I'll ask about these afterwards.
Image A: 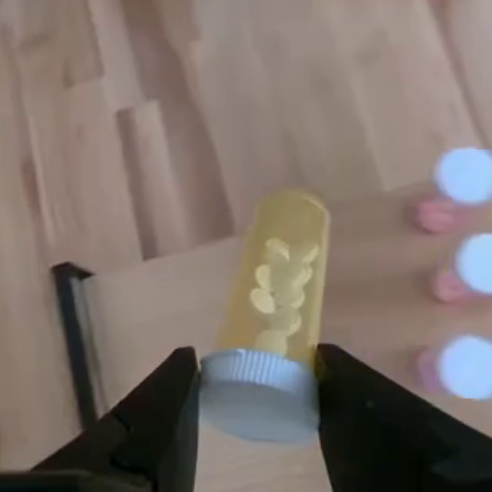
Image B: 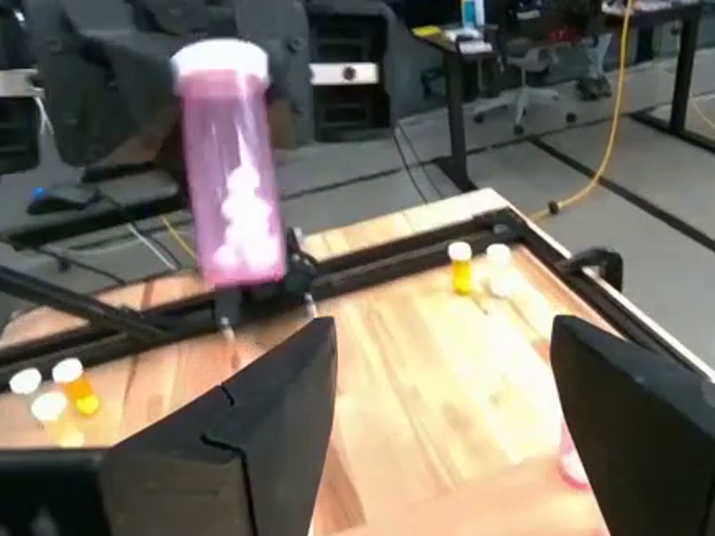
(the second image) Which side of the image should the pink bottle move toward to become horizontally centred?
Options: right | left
right

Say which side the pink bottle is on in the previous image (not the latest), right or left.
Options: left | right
right

